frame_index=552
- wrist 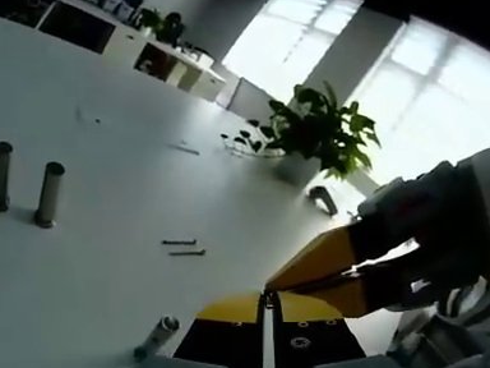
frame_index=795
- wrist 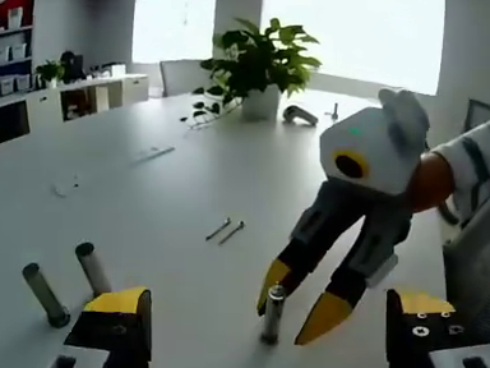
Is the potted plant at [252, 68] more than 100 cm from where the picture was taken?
No.
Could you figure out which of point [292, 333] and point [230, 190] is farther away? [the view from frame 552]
Point [230, 190].
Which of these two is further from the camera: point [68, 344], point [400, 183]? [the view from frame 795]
Point [400, 183].
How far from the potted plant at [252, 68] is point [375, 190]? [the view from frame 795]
75.3 cm.
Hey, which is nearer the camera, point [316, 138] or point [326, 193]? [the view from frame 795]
Point [326, 193].
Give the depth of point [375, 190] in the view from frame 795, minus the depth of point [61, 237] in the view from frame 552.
-3.2 cm.
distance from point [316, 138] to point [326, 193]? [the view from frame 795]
55.3 cm.
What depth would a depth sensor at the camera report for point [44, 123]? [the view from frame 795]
211.2 cm.
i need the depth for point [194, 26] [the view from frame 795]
297.2 cm.
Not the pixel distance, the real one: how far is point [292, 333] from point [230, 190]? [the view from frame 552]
49.0 cm.
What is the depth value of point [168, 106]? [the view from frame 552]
79.8 cm.
